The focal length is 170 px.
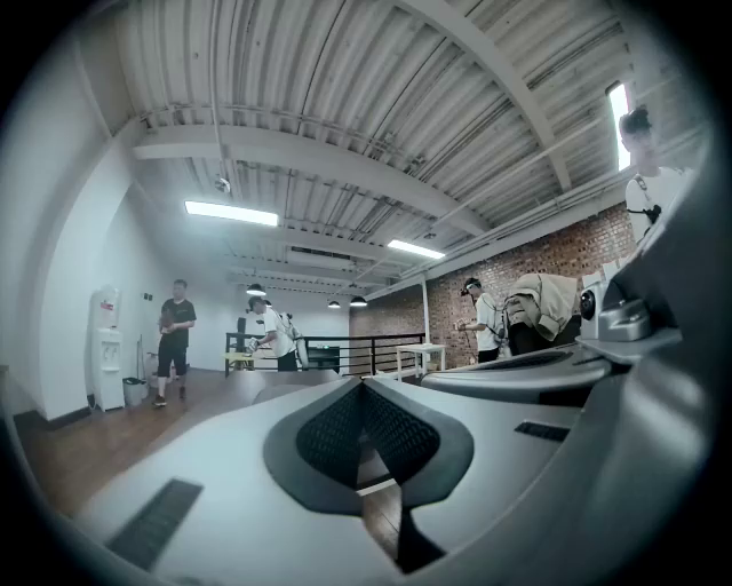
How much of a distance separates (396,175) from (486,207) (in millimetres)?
1849

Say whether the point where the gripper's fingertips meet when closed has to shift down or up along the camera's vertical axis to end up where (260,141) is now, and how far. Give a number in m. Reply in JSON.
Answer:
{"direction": "up", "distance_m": 1.455}

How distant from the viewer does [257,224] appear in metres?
2.799

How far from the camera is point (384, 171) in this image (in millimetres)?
1776

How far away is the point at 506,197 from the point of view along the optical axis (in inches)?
82.55

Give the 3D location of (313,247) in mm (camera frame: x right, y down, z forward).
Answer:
(-914, -826, 3264)

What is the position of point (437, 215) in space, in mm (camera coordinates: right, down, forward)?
(1115, -1077, 2266)

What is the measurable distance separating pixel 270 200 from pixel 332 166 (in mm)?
1402

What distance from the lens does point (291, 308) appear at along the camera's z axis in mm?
5465

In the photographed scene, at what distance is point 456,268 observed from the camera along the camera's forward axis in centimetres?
364.9

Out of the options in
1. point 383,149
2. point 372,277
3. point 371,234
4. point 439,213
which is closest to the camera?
point 383,149

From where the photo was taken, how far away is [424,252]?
284.7 cm

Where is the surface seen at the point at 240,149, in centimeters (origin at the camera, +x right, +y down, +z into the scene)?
(-110.0, -129.4, 112.4)

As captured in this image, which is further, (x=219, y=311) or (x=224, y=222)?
(x=219, y=311)

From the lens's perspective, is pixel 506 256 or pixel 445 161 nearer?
pixel 445 161

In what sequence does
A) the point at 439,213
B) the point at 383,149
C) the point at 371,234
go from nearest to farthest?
1. the point at 383,149
2. the point at 439,213
3. the point at 371,234

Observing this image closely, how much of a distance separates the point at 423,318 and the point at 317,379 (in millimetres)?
3848

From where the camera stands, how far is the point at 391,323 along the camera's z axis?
5572 millimetres

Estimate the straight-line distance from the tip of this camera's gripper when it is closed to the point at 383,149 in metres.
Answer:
2.200

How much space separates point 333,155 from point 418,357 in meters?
3.956

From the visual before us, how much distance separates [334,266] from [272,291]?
260.5 centimetres

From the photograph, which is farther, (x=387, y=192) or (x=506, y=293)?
(x=506, y=293)

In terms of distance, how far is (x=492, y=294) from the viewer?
287.8 centimetres

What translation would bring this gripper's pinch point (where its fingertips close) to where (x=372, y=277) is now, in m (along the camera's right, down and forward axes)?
(0.380, -0.465, 5.589)

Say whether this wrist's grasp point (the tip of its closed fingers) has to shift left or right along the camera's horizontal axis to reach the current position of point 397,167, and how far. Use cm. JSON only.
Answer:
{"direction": "right", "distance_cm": 45.5}

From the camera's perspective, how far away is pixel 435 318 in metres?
4.102

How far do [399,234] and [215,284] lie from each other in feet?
16.105
